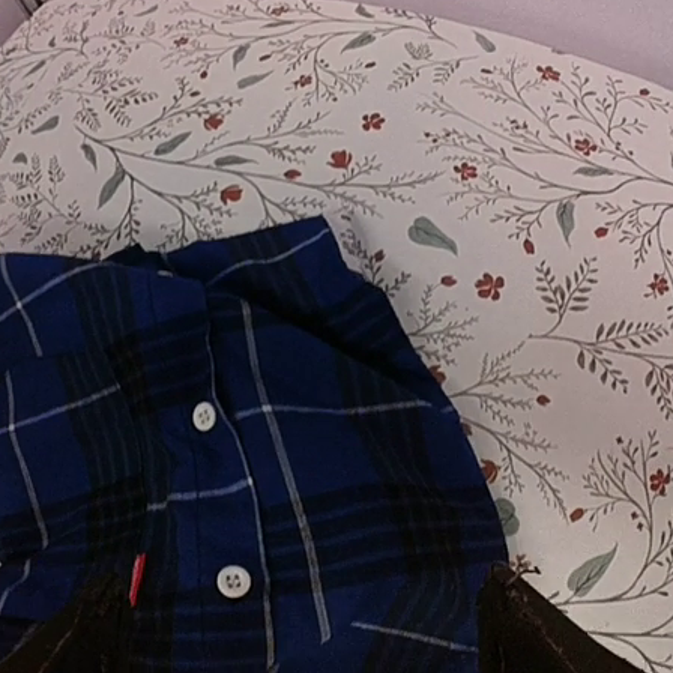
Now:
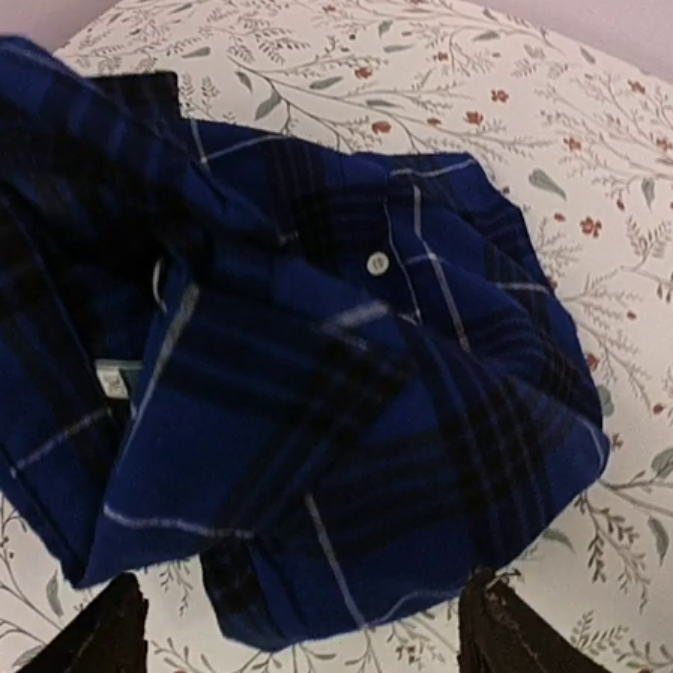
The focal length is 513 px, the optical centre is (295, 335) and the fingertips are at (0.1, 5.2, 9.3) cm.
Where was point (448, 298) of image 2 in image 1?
[284, 464]
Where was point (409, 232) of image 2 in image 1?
[238, 370]
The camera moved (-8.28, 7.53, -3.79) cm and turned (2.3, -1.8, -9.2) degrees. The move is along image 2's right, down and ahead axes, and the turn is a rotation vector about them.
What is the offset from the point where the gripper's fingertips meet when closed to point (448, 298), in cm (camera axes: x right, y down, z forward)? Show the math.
Match in image 1: (284, 464)
Lens distortion: small
With the camera's turn undone = (284, 464) rotated by (-2.3, 1.8, 9.2) degrees = (278, 484)
Disparity in y = 484 - 298 = 186 px
Pixels from centre = 484 - 335 = 149 px
Depth = (focal length · move down - pixels from centre · move ahead) / disparity = (513 · 7.53 - 149 · (-3.79)) / 186 = (3862.89 - (-564.71)) / 186 = 4427.6 / 186 = 23.8 cm
Right of the camera ≈ 7.3 cm
Down from the camera ≈ -1.8 cm
Offset = (right, down, depth) - fingertips = (7.3, -1.8, 23.8) - (0.1, 5.2, 9.3) = (7.2, -7.0, 14.5) cm
Would closing now pinch that exact spot? no
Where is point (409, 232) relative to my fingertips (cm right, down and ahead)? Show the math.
Match in image 1: (238, 370)
Lens distortion: small
With the camera's turn undone = (238, 370) rotated by (-2.3, 1.8, 9.2) degrees = (248, 382)
Disparity in x = 248 - 409 = -161 px
Pixels from centre = 248 - 295 = -47 px
Depth = (focal length · move right - pixels from centre · move ahead) / disparity = (513 · (-8.28) - (-47) · (-3.79)) / (-161) = (-4247.64 - 178.13) / (-161) = -4425.77 / (-161) = 27.5 cm
Right of the camera ≈ 6.3 cm
Down from the camera ≈ -5.7 cm
Offset = (right, down, depth) - fingertips = (6.3, -5.7, 27.5) - (0.1, 5.2, 9.3) = (6.2, -10.9, 18.2) cm
Would closing now pinch that exact spot? no
